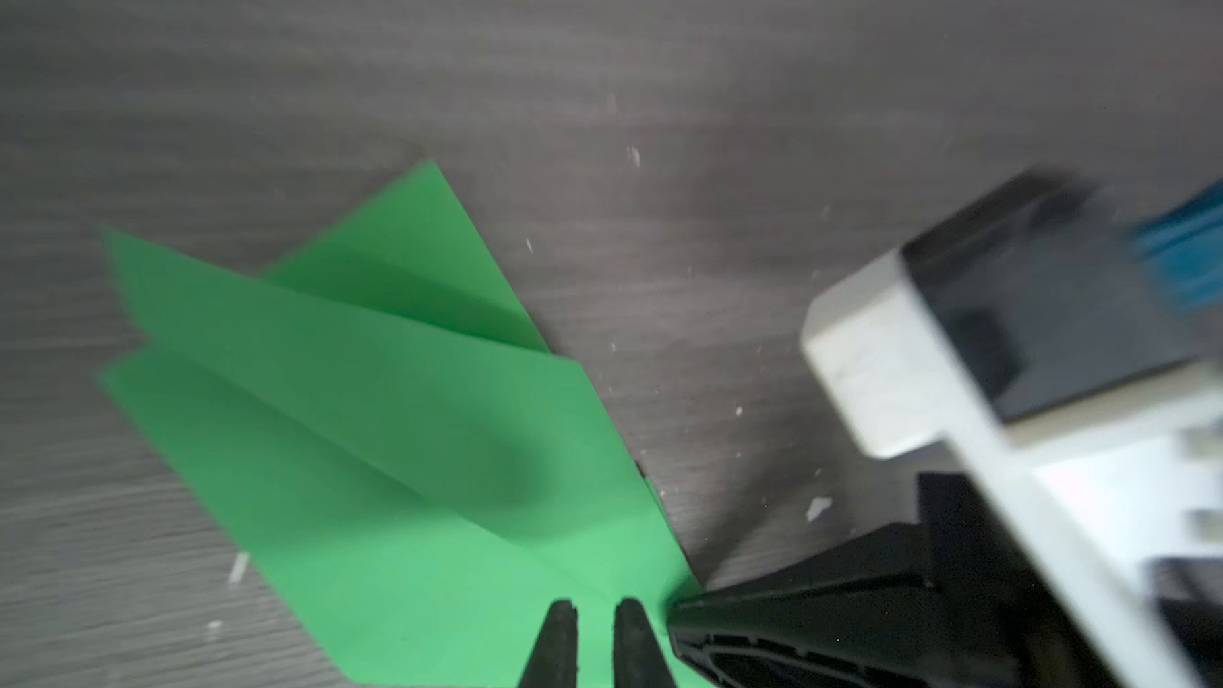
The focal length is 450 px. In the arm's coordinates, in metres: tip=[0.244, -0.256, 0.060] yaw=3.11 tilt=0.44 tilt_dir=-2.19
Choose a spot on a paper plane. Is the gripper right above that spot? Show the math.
Paper plane: pixel (384, 439)
Going straight down, the gripper lands at: (547, 528)
Error right in the image ≈ -0.046 m
Error up in the image ≈ 0.030 m
Image right, in the arm's axes = (cos(yaw), sin(yaw)) = (cos(3.11), sin(3.11)) = (-1.000, 0.032)
Image up, in the arm's axes = (-sin(yaw), cos(yaw)) = (-0.032, -1.000)
Move = error right × image right + error up × image up = -0.046 × (-1.000, 0.032) + 0.030 × (-0.032, -1.000) = (0.045, -0.031) m
Goal = tip + move = (0.244, -0.256) + (0.045, -0.031) = (0.289, -0.287) m
Length of the move = √(0.045² + (-0.031)²) = 0.055 m
Lined up (within 0.02 m)? 0.055 ≥ 0.02, so no
